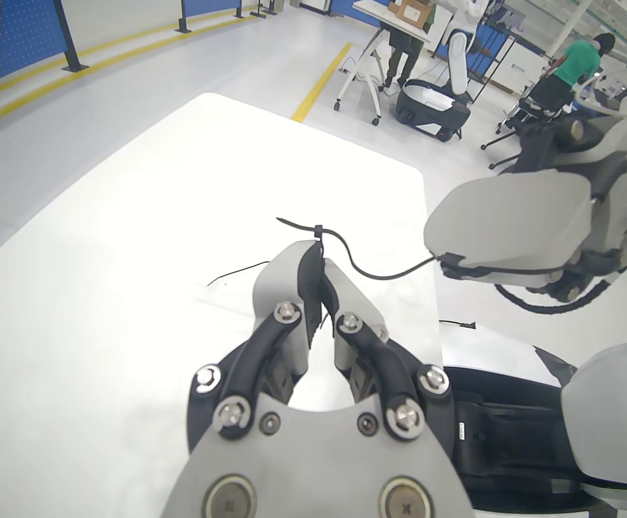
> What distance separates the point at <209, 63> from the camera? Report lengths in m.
Roughly 2.062 m from the viewpoint.
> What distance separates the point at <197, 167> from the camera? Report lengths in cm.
It's about 41.0 cm away.
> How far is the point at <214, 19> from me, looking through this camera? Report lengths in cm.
I'd estimate 261.7 cm.
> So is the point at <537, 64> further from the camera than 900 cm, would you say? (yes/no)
No
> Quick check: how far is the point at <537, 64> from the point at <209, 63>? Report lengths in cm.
Around 538.4 cm.
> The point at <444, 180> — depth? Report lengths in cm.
187.7 cm from the camera.
